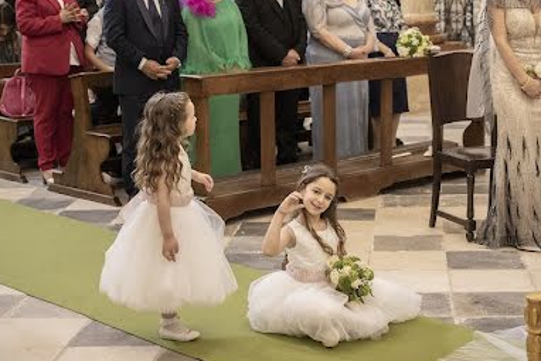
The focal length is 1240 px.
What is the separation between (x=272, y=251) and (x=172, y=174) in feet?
1.67

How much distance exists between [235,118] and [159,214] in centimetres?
322

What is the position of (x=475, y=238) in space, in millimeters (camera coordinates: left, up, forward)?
(-1117, -318, 6738)

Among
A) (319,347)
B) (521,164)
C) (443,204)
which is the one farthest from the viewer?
(443,204)

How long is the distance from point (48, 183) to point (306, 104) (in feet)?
6.87

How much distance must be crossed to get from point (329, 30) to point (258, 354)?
369 cm

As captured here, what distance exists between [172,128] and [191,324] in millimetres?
959

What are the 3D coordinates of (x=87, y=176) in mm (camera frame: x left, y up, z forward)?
(1212, 32, 8392)

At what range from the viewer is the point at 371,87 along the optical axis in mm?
8800

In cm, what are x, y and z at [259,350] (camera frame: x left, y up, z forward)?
(4, -68, 507)

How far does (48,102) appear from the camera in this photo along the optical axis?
28.9ft

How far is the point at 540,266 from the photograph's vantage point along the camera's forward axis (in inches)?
242

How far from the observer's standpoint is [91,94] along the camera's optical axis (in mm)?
10193

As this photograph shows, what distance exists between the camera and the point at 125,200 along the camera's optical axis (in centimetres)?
820

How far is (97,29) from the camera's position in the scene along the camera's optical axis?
8.56m

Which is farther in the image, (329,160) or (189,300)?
(329,160)

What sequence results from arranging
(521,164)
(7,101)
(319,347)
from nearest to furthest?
(319,347) → (521,164) → (7,101)

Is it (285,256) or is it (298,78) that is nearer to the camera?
(285,256)

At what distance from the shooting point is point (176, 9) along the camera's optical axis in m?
7.79

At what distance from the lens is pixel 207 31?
318 inches

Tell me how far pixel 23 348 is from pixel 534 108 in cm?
283

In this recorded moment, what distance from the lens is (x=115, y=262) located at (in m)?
5.13

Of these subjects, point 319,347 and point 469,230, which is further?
point 469,230
